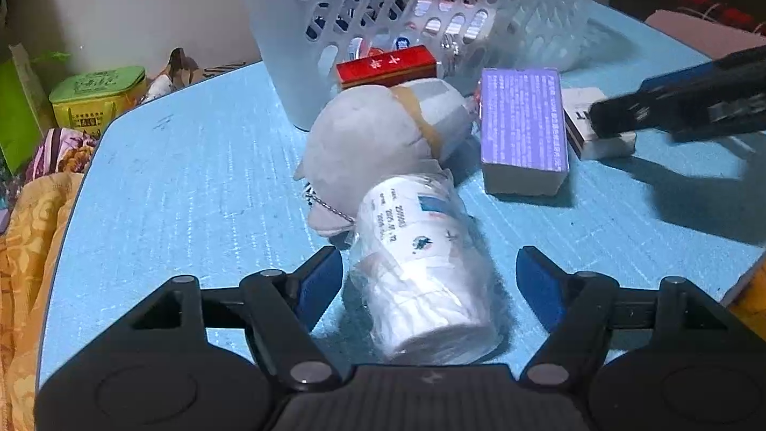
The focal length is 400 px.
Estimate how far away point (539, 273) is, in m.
0.117
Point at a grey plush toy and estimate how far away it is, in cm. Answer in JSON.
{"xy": [374, 131], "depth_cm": 16.5}
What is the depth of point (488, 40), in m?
0.255
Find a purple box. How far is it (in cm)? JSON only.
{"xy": [522, 119], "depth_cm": 17.3}
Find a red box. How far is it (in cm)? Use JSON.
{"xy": [386, 64], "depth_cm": 21.7}
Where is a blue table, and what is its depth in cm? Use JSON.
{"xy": [176, 169], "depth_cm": 24.4}
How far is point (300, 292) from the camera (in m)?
0.103
